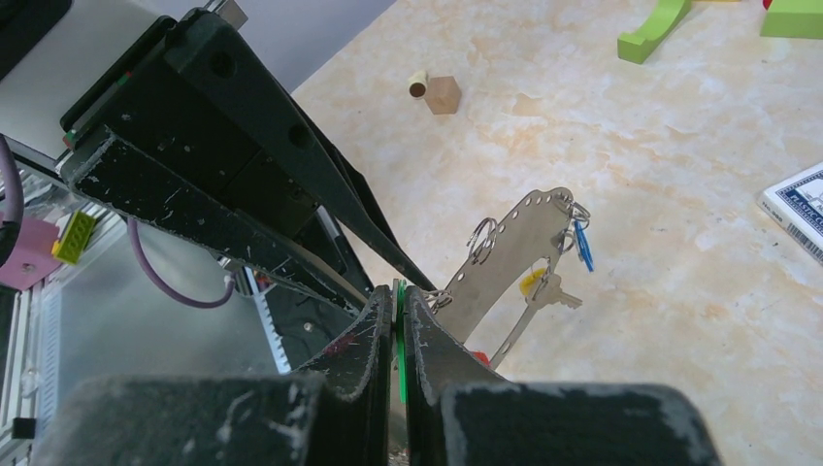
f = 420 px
What does the small wooden block at (441, 97) measure across? Measure in mm.

Approximately 43 millimeters.

